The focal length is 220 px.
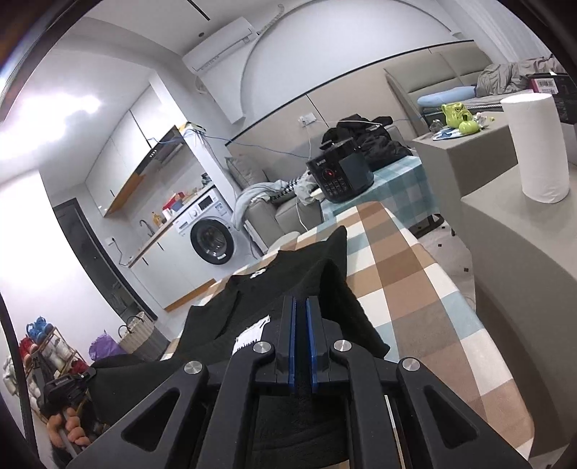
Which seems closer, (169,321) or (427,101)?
(427,101)

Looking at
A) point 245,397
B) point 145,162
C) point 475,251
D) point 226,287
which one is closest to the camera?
point 245,397

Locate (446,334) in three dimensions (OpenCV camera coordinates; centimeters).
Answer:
(16.4, 9.6, 19.1)

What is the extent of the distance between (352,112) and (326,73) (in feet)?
2.10

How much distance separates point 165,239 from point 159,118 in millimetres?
1502

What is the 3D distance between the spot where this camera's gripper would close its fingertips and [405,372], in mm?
76

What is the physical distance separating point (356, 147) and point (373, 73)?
7.303ft

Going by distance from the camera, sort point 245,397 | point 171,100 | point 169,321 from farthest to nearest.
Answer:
1. point 169,321
2. point 171,100
3. point 245,397

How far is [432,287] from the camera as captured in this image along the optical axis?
259 mm

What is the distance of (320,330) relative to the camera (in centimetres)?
9.3

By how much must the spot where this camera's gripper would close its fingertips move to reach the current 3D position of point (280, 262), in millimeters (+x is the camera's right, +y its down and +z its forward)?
(-51, 4, 485)

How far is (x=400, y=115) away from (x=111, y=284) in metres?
4.83

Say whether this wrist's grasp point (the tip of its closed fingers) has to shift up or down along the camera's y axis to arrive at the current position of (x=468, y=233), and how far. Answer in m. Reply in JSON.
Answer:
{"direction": "up", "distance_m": 0.062}

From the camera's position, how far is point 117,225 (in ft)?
8.60

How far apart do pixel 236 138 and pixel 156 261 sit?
1920 millimetres

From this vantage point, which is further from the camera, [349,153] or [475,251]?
[349,153]

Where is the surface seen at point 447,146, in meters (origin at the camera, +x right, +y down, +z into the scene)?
(0.460, -0.315, 0.514)

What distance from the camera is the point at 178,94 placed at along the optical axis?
175.6cm

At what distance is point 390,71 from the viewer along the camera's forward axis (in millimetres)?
2109

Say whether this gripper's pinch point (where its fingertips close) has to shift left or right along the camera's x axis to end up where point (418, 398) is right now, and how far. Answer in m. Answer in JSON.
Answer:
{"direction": "right", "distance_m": 0.037}

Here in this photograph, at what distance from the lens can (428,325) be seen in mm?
217

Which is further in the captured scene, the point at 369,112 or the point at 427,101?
the point at 369,112

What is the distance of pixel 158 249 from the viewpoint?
94.84 inches

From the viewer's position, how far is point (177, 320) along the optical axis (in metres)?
2.34

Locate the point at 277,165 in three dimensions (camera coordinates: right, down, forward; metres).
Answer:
(-0.247, -0.989, 2.499)

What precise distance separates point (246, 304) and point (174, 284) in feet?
8.65

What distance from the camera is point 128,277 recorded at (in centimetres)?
251.1
